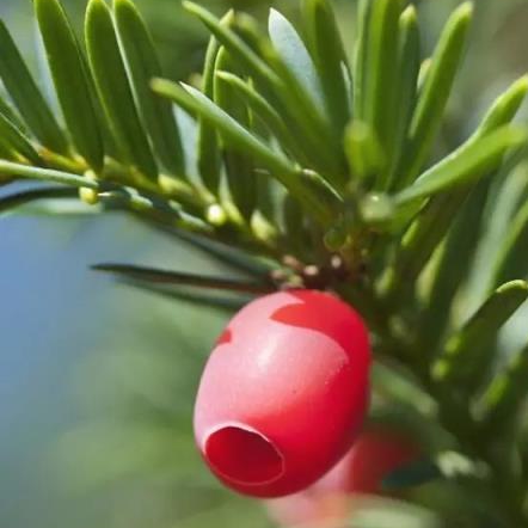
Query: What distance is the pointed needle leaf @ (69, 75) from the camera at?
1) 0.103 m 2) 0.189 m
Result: 1) 0.103 m
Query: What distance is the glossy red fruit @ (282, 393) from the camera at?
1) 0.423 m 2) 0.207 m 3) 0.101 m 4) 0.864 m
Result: 3) 0.101 m
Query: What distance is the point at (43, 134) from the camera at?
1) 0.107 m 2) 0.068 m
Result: 1) 0.107 m
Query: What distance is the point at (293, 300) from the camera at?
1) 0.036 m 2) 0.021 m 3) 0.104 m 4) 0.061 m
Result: 3) 0.104 m
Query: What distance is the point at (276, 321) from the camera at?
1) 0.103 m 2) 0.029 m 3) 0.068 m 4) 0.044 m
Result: 1) 0.103 m
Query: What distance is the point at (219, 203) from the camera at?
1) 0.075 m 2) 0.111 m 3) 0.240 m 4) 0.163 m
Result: 2) 0.111 m
